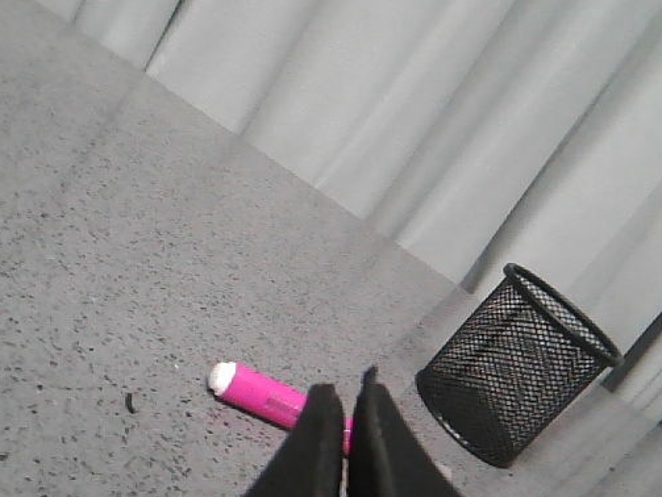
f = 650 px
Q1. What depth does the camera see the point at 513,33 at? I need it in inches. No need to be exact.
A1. The depth is 25 inches.

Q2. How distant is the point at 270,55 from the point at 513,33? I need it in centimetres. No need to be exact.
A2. It comes to 24 centimetres.

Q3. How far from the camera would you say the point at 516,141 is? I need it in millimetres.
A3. Maybe 654 millimetres.

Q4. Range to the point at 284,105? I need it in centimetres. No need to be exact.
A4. 66 centimetres.

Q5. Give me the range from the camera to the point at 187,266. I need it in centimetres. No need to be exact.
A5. About 36 centimetres from the camera.

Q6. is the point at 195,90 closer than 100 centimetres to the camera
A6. yes

